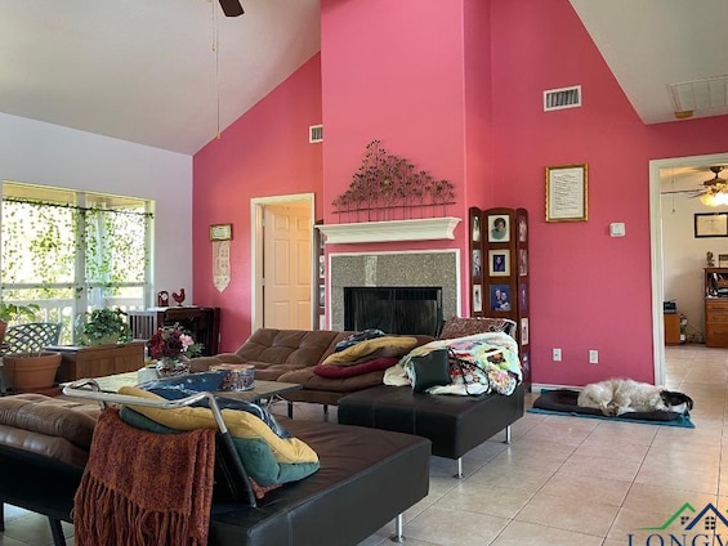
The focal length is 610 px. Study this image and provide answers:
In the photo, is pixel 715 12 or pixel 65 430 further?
pixel 715 12

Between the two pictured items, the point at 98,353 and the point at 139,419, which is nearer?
the point at 139,419

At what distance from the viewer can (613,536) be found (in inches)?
103

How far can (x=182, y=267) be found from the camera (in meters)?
7.95

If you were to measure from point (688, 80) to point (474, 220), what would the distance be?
2.08 meters

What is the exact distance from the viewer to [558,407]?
493 centimetres

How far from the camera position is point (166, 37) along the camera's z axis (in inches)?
236

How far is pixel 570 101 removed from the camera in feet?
18.5

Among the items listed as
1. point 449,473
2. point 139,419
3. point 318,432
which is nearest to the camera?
point 139,419

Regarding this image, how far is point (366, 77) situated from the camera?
6.00 metres

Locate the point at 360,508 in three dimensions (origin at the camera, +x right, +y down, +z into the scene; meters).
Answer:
(-0.01, 0.82, 2.15)

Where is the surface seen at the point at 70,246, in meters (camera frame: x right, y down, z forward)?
(-3.27, -0.30, 6.87)

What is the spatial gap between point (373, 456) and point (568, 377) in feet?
12.6

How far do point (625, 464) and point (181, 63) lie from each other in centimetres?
560

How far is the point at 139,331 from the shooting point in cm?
721

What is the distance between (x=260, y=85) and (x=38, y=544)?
5794mm

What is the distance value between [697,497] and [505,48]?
4485 mm

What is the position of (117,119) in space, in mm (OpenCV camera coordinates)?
(-2731, -1713, 6797)

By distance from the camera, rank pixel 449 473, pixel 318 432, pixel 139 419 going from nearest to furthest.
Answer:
pixel 139 419, pixel 318 432, pixel 449 473

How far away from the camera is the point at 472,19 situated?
18.5 ft

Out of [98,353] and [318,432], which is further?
[98,353]

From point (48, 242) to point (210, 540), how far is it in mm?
5784

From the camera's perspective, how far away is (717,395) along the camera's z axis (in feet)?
17.7
